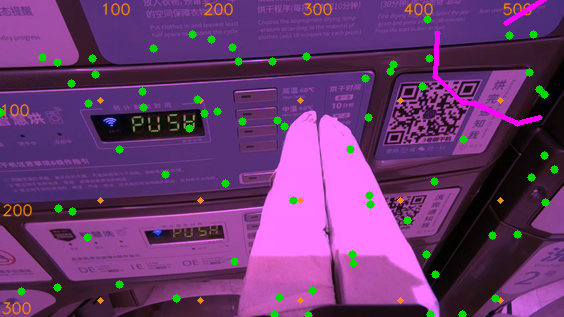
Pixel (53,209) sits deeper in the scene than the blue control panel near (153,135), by 1.9 in.
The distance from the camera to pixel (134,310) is 19.8 in.
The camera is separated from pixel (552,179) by 14.9 in.
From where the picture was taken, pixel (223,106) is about 9.3 in away.
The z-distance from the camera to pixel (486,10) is 8.3 in.
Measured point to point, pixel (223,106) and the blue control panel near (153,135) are 2.1 in apart.
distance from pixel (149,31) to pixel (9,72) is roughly 3.4 in
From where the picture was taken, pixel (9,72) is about 8.1 in away.
